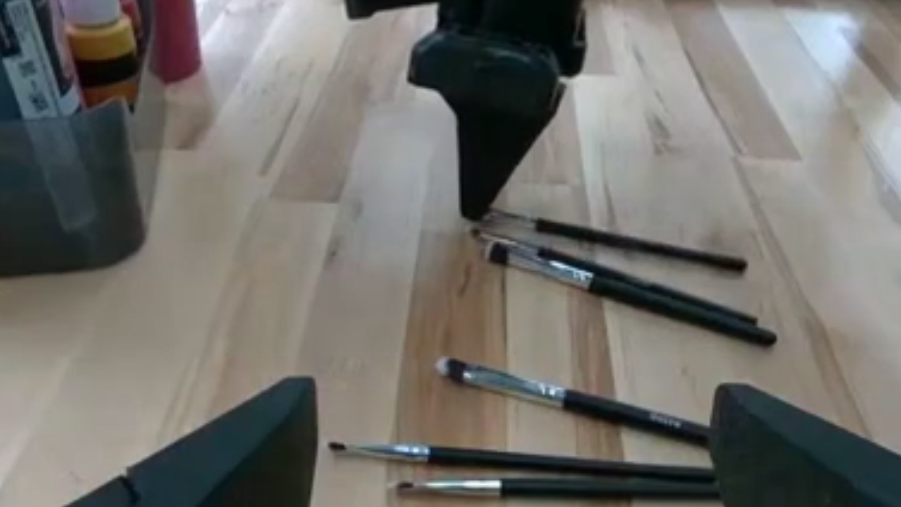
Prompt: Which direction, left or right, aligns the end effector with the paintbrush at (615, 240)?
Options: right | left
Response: right

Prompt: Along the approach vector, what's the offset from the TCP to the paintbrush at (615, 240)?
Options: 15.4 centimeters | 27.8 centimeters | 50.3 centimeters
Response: 27.8 centimeters

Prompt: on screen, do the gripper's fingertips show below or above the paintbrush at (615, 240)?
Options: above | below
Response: below

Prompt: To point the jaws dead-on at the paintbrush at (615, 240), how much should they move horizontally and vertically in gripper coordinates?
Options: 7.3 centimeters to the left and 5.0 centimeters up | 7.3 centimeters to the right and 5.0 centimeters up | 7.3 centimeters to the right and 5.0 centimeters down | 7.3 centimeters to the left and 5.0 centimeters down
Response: 7.3 centimeters to the right and 5.0 centimeters down

